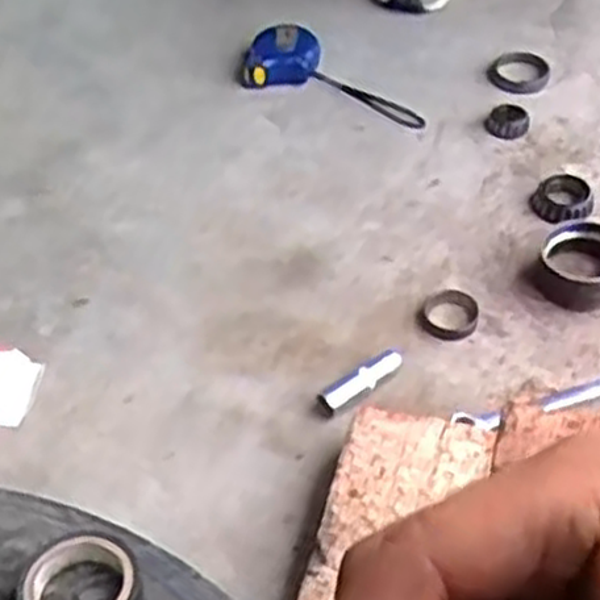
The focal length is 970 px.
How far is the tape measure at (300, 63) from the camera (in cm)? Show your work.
Edges: (239, 73), (425, 120)
Actual span ~ 20.8 cm
Span in the image = sqrt((425 - 239)**2 + (120 - 73)**2) = 192 px
Distance from the camera = focal length * actual span / span in the image = 970 * 20.8 / 192 = 105.1 cm
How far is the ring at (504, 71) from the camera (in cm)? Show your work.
Edges: (485, 73), (550, 73)
Actual span ~ 7.3 cm
Span in the image = 550 - 485 = 65 px
Distance from the camera = focal length * actual span / span in the image = 970 * 7.3 / 65 = 108.9 cm
